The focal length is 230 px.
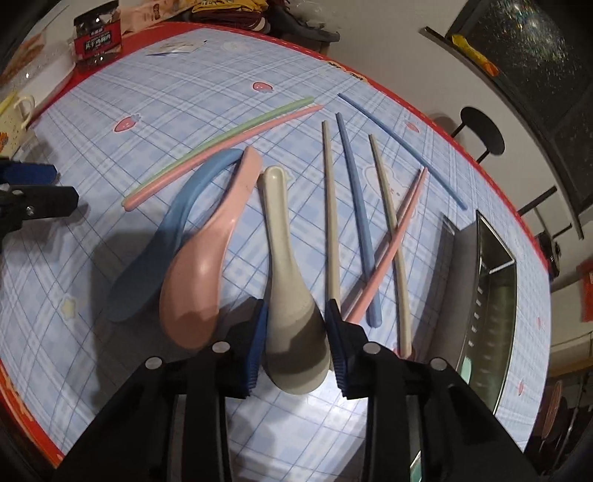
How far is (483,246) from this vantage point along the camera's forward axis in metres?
0.191

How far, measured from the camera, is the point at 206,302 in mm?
113

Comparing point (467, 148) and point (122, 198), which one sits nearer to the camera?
point (122, 198)

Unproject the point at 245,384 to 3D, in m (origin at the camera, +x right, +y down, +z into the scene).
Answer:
(-0.016, 0.044, 0.063)

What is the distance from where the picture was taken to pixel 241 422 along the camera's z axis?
10.1cm

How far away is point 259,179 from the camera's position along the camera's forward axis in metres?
0.166

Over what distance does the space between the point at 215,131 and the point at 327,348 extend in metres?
0.193

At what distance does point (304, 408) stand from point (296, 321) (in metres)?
0.058

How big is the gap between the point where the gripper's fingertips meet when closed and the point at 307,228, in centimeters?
5.9

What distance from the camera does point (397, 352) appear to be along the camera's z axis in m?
0.141

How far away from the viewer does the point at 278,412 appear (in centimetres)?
10.9

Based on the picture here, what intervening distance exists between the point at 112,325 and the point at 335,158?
0.221 metres

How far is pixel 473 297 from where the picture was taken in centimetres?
12.8

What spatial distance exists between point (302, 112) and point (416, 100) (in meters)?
1.005

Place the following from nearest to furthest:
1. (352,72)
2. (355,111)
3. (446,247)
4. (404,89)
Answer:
(446,247)
(355,111)
(352,72)
(404,89)

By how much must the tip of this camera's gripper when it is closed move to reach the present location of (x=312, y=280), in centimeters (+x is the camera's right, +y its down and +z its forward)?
(1.1, -1.5, 1.8)

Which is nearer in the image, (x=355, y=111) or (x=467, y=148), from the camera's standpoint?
(x=355, y=111)

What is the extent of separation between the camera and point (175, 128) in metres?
0.168

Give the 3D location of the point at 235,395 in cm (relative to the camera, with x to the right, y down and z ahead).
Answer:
(-1.9, 4.9, 6.2)

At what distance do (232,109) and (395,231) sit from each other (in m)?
0.193

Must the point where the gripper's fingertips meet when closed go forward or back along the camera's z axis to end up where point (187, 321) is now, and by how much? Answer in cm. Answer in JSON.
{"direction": "back", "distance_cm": 3.0}

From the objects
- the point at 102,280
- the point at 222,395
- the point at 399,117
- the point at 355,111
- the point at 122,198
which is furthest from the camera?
the point at 399,117

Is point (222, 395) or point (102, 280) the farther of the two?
point (102, 280)

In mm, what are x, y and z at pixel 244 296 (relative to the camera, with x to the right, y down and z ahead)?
(-30, 30, 132)

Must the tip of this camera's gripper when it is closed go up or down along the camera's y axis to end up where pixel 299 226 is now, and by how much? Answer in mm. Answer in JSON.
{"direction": "up", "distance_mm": 51}

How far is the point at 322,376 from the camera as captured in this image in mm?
121

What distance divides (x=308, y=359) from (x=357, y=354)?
50 mm
